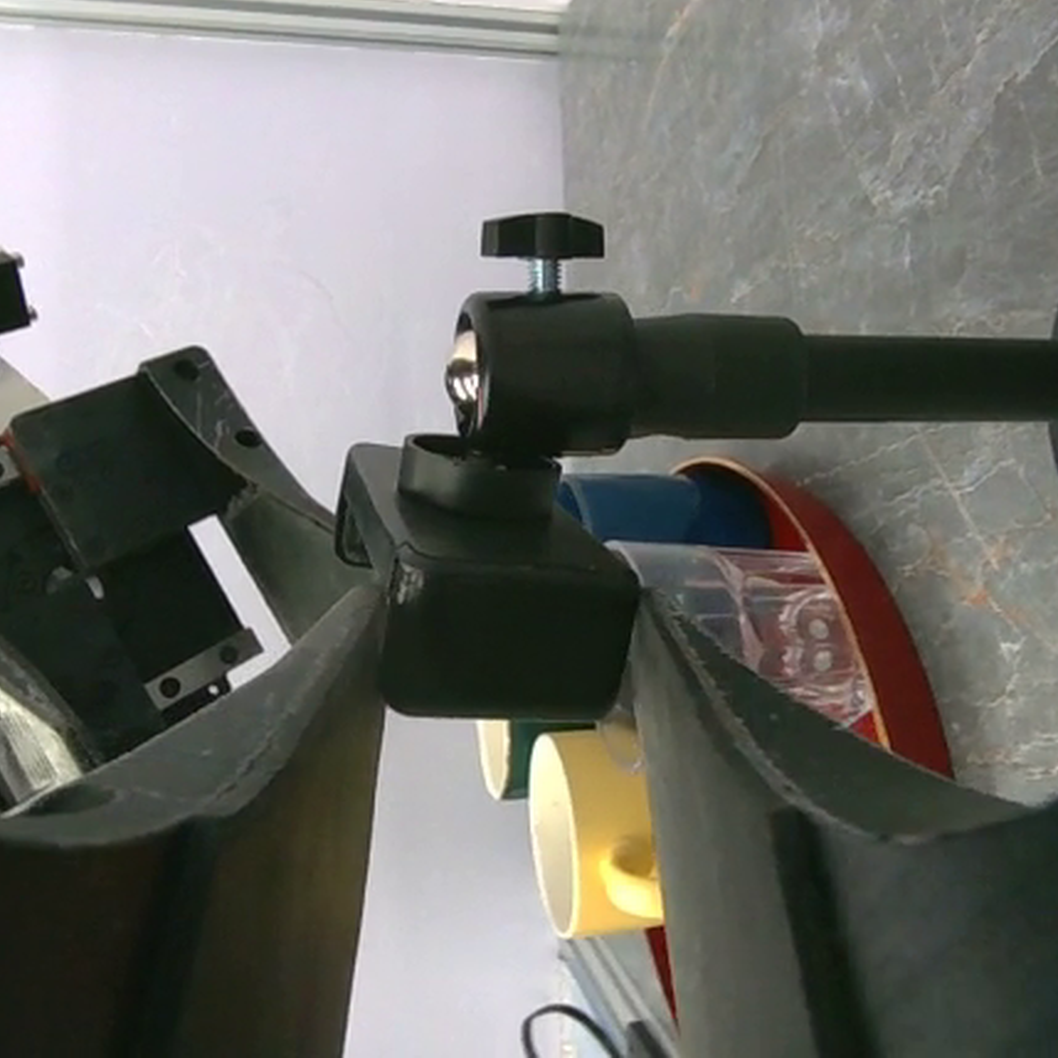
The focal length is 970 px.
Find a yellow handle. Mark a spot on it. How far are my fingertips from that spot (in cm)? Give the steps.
Where the fingertips would meet: at (515, 603), depth ≈ 14.9 cm
Yellow handle: at (627, 866), depth ≈ 35.3 cm
Ahead = object depth − fingertip depth = 35.3 − 14.9 = 20.4 cm
Right of the fingertips ≈ 3.8 cm
Down from the fingertips ≈ 12.5 cm
Distance = √(ahead² + right² + down²) = √(20.4² + 3.8² + 12.5²) = 24.2 cm
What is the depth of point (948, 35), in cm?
30.5
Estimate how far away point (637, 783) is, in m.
0.376
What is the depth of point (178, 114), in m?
0.774
